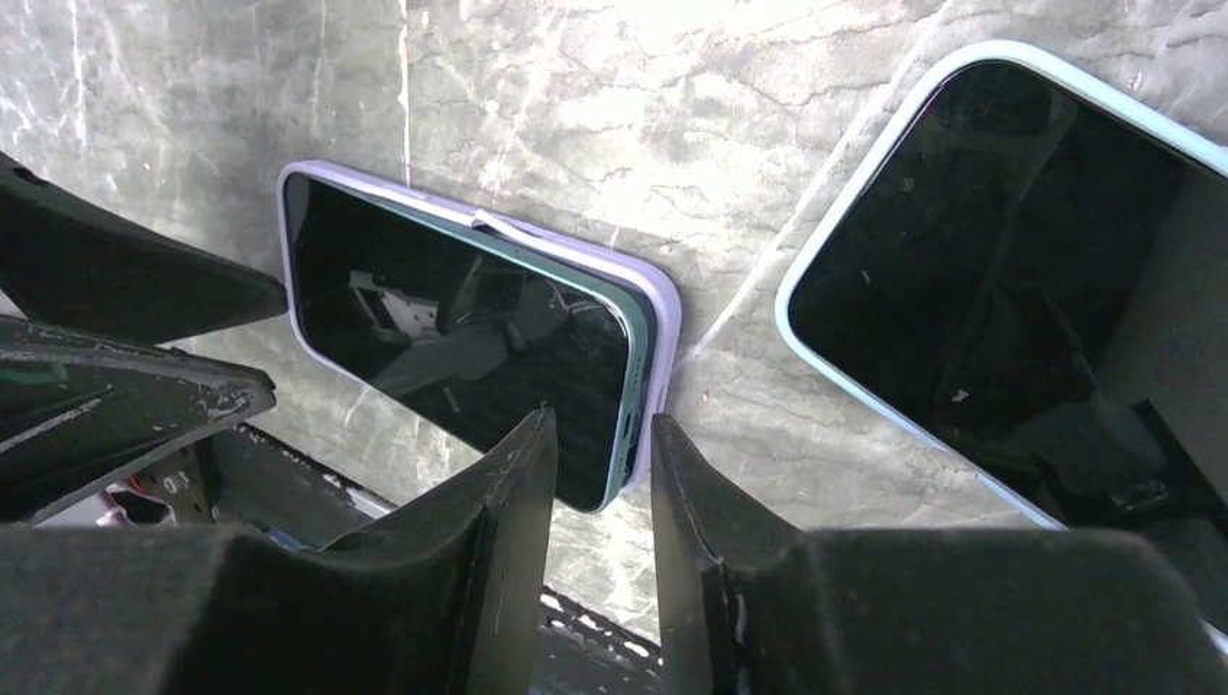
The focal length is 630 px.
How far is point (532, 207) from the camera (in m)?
0.186
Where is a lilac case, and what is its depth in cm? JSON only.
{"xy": [633, 274], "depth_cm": 16.7}
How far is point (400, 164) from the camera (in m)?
0.203
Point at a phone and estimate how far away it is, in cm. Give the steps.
Position in the image: (1004, 290)
Opposite edges: (987, 483), (1190, 132)
Size in pixels = √((1190 - 987)² + (483 - 132)²) = 405 px
Physical size ≈ 7.7 cm
Distance = focal length × physical size / size in pixels = 630 × 7.7 / 405 = 12.0 cm
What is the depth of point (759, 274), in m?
0.161
